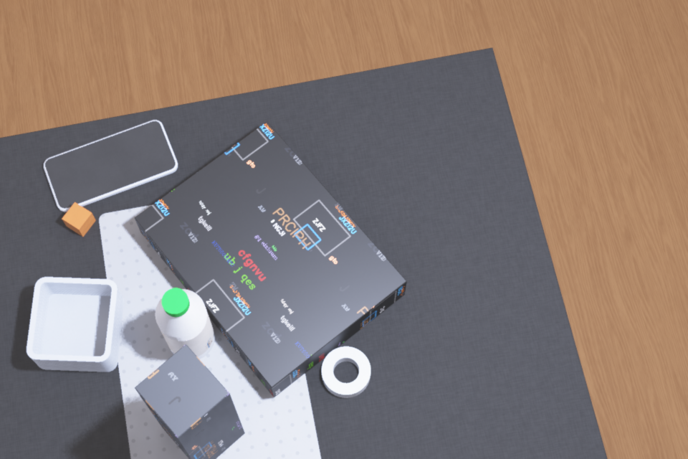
farther from camera (the bin located at (75, 324) vs the box located at (191, 406)): The bin.
deeper of pixel (180, 96) and the bottle located at (185, 322): Pixel (180, 96).
lens-to-pixel (117, 407) distance: 4.8ft.
farther target (pixel (170, 389), pixel (230, 247)): Pixel (230, 247).
